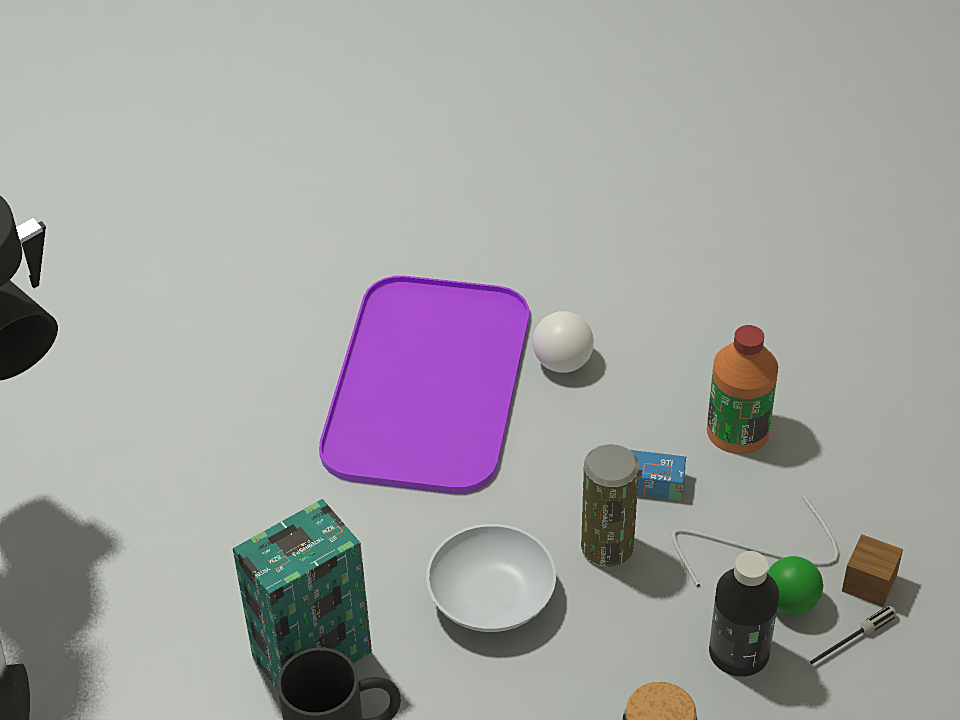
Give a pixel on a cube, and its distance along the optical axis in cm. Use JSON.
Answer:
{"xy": [872, 570], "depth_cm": 183.8}

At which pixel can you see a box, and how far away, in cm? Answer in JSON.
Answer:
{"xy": [303, 589], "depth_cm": 169.8}

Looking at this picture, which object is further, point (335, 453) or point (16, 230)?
point (335, 453)

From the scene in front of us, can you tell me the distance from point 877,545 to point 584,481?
0.975 ft

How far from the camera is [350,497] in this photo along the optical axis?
1.967 metres

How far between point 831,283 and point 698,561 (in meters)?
0.434

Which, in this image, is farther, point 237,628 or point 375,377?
point 375,377

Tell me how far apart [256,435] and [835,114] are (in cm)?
85.9

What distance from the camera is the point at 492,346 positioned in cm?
210.7

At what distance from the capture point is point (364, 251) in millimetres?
2220

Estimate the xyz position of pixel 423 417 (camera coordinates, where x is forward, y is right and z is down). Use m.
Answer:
(2.037, -0.061, 0.062)

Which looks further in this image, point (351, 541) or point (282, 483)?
point (282, 483)

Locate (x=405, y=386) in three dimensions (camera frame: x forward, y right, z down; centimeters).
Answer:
(206.8, -8.1, 2.9)

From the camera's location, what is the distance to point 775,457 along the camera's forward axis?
1.994 m

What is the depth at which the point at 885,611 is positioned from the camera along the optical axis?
1841mm

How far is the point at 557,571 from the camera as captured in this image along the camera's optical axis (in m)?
1.897

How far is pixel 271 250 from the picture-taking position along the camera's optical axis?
2224 mm

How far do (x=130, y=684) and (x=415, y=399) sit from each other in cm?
44.6

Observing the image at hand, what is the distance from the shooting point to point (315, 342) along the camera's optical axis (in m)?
2.121
